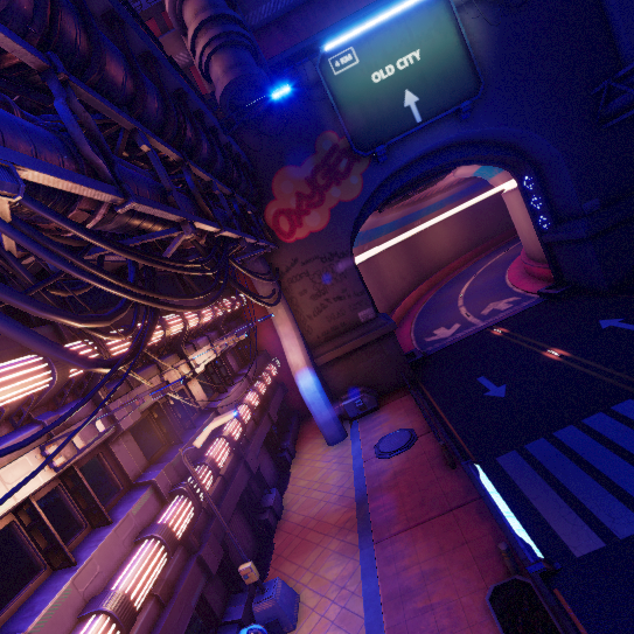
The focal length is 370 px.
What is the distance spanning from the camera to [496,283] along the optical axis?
3637 cm

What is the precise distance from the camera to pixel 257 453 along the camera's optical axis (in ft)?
54.4

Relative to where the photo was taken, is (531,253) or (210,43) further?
(531,253)

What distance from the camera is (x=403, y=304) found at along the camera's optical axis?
142 ft

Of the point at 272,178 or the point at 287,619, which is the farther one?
the point at 272,178

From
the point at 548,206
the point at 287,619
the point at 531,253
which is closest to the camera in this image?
the point at 287,619

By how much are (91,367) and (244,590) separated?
32.4ft

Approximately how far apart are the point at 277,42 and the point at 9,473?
24823 millimetres

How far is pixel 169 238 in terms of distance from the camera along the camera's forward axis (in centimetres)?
1033

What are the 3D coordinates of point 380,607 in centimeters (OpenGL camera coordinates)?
(164, -747, -927)

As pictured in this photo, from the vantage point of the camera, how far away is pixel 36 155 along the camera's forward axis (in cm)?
526

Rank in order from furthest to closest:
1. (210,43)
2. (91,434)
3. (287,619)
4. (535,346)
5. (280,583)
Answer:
(535,346) > (210,43) > (280,583) > (287,619) > (91,434)

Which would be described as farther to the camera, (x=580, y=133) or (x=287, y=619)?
(x=580, y=133)

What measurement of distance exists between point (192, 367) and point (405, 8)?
67.8 ft

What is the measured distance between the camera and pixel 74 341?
964cm

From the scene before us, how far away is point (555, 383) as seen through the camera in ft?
49.7

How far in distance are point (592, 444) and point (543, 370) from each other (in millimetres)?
5986

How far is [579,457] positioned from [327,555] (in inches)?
337

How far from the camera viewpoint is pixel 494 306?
2948cm

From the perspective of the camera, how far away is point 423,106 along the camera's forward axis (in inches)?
792

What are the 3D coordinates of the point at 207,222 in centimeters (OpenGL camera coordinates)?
(-290, 251, -1028)

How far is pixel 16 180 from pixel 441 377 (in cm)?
2075

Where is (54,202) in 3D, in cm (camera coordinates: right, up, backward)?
(-384, 167, -580)
